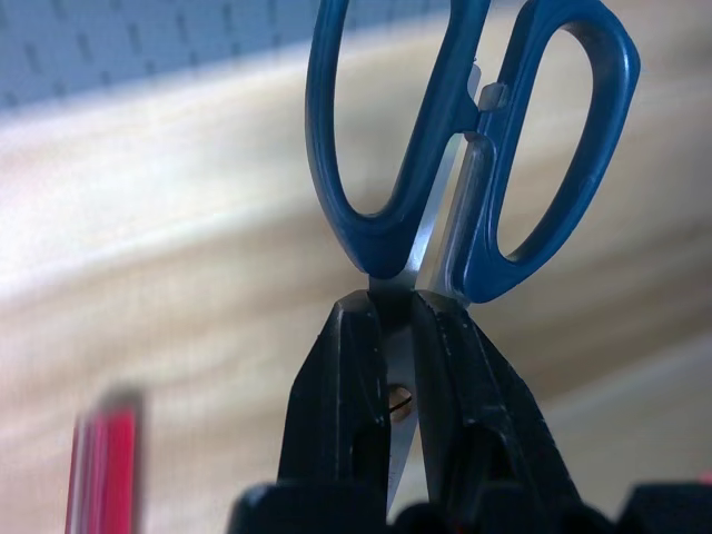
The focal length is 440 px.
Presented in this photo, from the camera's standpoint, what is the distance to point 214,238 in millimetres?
226

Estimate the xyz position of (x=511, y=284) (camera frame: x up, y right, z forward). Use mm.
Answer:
(-4, 38, 107)

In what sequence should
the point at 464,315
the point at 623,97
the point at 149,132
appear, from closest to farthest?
the point at 464,315
the point at 623,97
the point at 149,132

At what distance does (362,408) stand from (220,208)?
0.617 ft

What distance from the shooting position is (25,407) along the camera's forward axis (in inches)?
7.70

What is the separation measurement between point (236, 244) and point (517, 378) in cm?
17.9

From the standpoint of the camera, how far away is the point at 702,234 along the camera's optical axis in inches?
9.02

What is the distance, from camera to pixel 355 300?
9.2 centimetres

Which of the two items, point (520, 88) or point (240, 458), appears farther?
point (240, 458)

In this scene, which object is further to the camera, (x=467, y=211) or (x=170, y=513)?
(x=170, y=513)

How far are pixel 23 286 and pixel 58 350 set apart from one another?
4.0 centimetres

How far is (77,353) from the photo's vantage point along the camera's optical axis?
8.04 inches

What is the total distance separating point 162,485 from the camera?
18.8 cm

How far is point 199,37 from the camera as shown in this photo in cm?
24.9

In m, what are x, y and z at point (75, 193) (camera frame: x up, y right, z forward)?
(0.041, -0.149, 0.233)

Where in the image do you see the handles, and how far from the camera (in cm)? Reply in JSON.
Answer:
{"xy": [468, 145], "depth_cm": 9.9}

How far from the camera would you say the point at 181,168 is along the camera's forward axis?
0.239 metres
